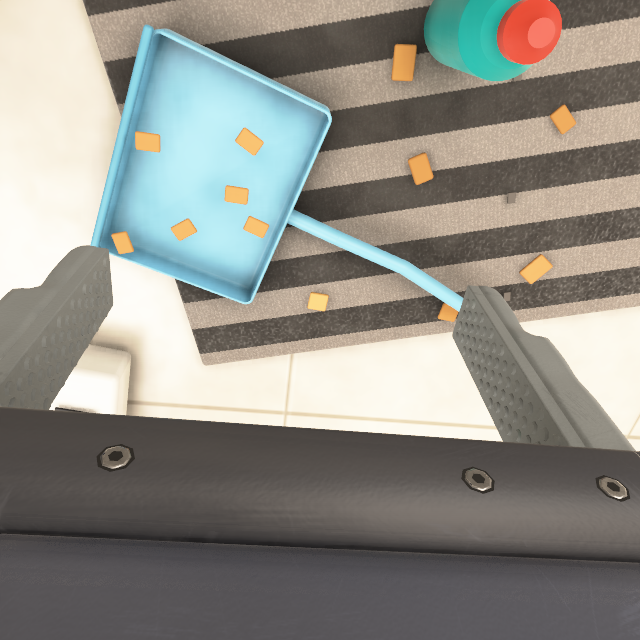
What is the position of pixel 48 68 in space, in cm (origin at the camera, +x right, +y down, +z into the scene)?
(-25.5, -23.6, 47.9)

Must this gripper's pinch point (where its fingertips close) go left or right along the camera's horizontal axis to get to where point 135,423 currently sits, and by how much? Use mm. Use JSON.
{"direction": "left", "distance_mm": 18}

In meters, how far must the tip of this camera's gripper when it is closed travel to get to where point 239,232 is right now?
0.408

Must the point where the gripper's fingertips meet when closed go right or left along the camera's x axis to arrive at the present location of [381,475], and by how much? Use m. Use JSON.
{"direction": "right", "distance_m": 0.018}

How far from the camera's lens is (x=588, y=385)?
69.3 cm

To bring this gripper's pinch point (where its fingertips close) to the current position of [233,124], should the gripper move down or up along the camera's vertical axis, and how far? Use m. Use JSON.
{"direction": "up", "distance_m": 0.182}

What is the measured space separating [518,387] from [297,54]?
43.8 cm

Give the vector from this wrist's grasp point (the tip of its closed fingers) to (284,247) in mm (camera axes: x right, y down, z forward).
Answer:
(-30, -72, 404)

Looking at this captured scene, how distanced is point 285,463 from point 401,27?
488 millimetres

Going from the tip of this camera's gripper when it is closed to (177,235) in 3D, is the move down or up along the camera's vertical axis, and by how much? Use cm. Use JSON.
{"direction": "up", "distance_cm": 7.5}

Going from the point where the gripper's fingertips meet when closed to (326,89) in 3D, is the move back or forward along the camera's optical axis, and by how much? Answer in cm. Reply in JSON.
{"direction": "forward", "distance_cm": 32.2}

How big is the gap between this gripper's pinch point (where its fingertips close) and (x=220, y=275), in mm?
431

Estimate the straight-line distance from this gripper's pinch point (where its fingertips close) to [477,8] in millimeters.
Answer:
292

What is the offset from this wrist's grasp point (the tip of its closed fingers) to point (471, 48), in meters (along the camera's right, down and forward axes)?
(0.114, -0.180, 0.190)

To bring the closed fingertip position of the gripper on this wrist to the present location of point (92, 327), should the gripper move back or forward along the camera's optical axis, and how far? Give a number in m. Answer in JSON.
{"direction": "back", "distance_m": 0.021}

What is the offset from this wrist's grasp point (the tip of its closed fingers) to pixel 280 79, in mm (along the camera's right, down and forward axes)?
(-28, -218, 317)

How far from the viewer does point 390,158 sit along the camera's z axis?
520 millimetres

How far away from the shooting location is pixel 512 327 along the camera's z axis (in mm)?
141

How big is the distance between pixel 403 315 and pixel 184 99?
0.334 metres

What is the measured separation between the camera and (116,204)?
1.742 ft
